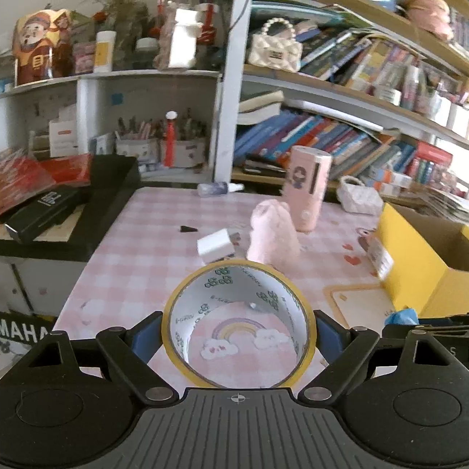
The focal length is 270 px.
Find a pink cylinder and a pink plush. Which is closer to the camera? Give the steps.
Pink cylinder: pixel (307, 175), depth ≈ 49.1 cm
Pink plush: pixel (275, 245), depth ≈ 38.5 cm
Comparison: 38.5 < 49.1
Closer: pink plush
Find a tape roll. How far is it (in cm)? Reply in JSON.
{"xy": [223, 283], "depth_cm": 15.8}
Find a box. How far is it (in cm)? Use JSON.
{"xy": [444, 271], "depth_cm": 27.1}
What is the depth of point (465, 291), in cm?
27.9
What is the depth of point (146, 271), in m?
0.38
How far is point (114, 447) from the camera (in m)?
0.04
